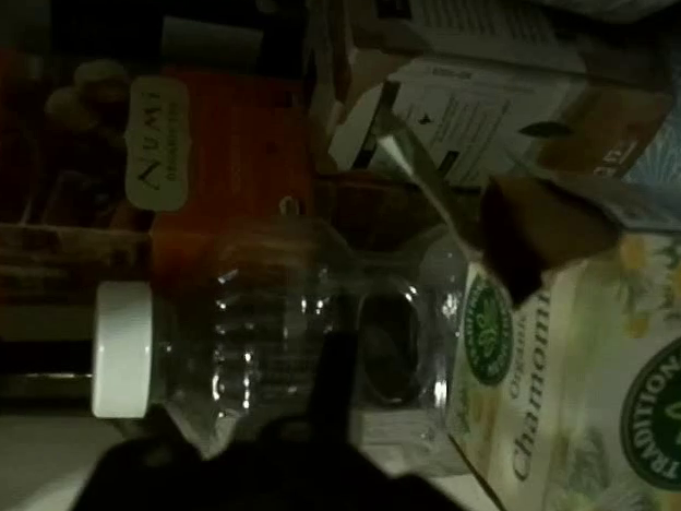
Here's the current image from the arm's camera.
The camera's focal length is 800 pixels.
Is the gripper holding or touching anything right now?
The dark gripper overlaps a clear plastic container with a white lid, but it's too dim to tell whether it's touching it.

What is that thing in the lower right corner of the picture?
A box of organic chamomile tea

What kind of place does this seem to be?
It's a dimly lit, cluttered storage space packed with boxes and a container, seen sideways.

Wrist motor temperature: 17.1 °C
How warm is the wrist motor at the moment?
The wrist motor is at 17.1 °C.

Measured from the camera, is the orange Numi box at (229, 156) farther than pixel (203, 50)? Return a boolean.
false

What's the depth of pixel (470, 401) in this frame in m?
approx. 0.215 m

